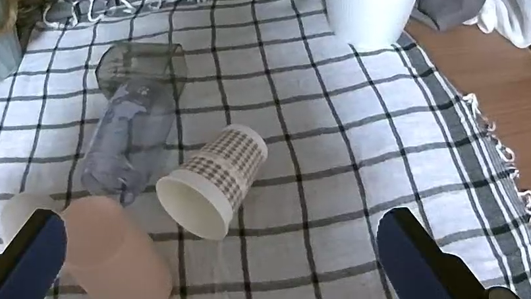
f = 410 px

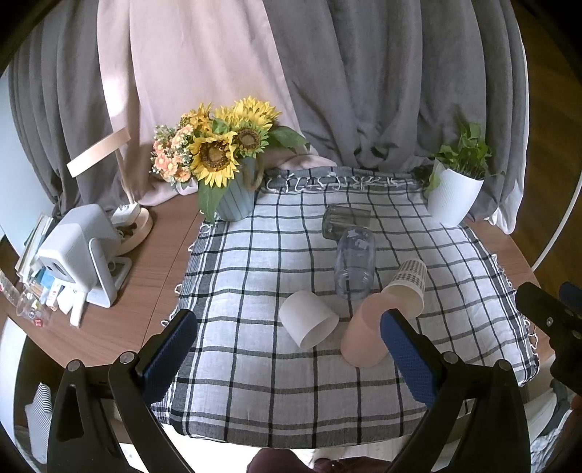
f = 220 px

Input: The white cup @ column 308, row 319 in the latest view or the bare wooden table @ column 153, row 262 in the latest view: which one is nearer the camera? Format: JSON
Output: {"estimate": "white cup"}
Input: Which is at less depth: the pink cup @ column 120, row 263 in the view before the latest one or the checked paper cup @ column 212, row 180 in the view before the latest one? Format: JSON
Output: {"estimate": "pink cup"}
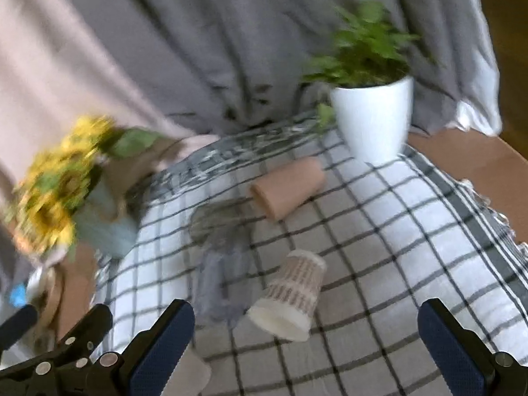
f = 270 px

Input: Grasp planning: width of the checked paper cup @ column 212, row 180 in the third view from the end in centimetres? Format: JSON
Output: {"estimate_cm": 6.0}
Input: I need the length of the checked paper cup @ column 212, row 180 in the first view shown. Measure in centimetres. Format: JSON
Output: {"estimate_cm": 10.6}
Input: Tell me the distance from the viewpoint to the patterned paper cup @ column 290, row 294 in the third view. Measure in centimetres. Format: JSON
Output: {"estimate_cm": 28.0}
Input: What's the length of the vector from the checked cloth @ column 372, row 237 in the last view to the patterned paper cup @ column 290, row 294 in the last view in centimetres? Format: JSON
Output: {"estimate_cm": 15.5}
